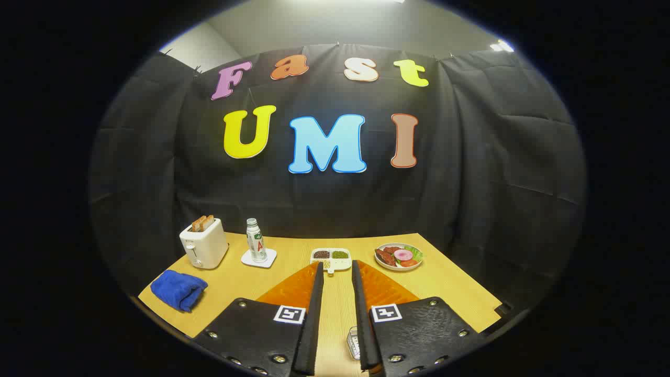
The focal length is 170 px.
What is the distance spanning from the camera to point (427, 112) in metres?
0.52

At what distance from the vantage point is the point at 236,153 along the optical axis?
52.4cm

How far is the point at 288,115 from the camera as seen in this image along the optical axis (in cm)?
51.8

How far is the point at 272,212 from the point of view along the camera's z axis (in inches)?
22.60

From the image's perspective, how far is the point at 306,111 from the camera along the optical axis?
0.52m
